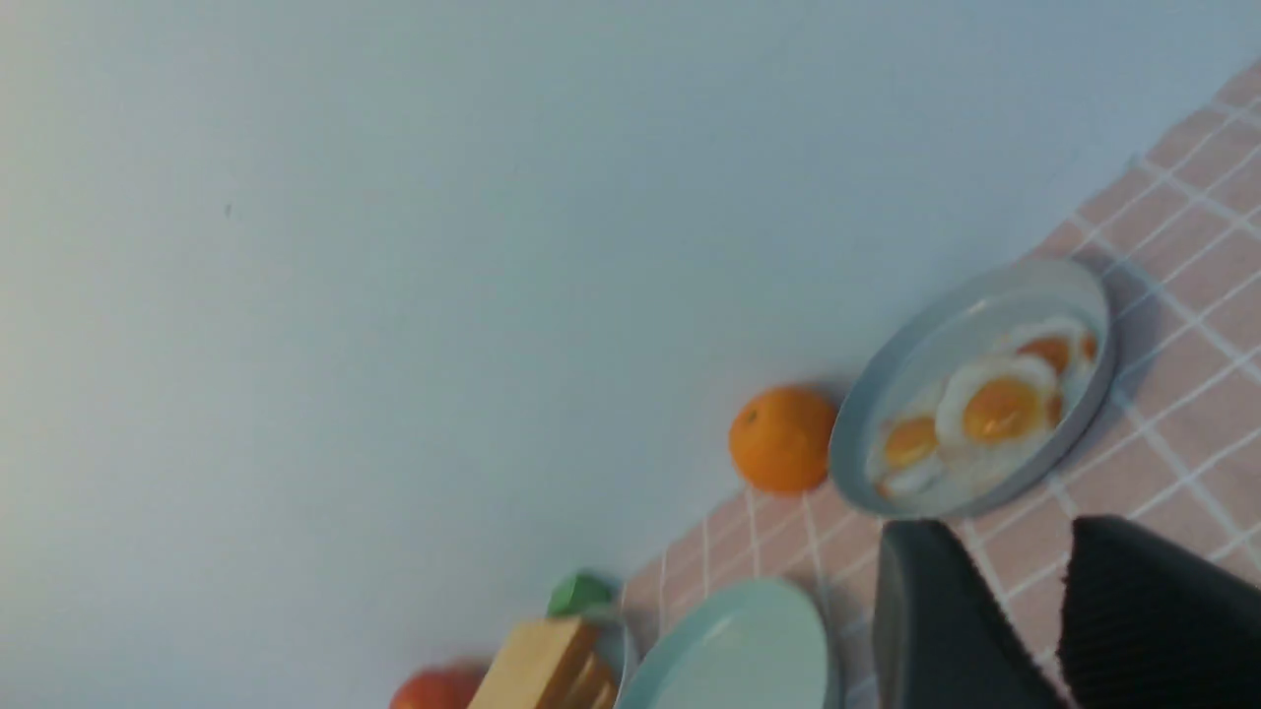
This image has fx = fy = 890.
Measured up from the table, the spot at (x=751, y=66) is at 21.8 cm.
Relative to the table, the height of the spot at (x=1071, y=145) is 4.1 cm.
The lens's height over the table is 30.3 cm.
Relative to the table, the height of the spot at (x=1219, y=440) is 0.0 cm.
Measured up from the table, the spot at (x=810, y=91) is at 18.2 cm.
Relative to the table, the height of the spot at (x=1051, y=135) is 5.5 cm.
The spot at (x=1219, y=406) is 0.0 cm above the table.
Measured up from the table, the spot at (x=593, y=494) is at 8.2 cm.
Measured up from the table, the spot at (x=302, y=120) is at 39.7 cm.
